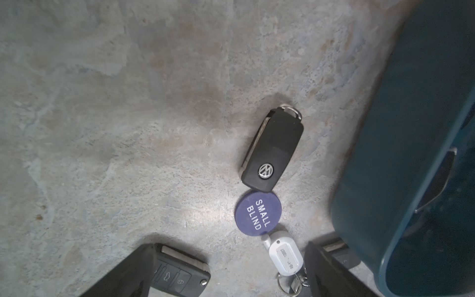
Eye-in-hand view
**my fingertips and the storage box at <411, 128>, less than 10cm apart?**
No.

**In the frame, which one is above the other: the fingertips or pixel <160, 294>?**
The fingertips.

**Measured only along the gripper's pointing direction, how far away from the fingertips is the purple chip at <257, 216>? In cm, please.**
5.5cm.

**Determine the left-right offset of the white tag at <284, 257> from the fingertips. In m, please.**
Right: 0.054m.

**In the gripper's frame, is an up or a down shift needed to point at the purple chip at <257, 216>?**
Down.

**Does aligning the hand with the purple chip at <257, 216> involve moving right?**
Yes.

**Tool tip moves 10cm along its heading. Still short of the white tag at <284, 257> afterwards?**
No.

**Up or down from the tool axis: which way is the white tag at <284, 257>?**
Down.

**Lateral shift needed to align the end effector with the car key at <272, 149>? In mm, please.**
Right: 32mm.

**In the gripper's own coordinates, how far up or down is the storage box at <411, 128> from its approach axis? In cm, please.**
Up: 5.1cm.

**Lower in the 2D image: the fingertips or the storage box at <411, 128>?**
The fingertips.

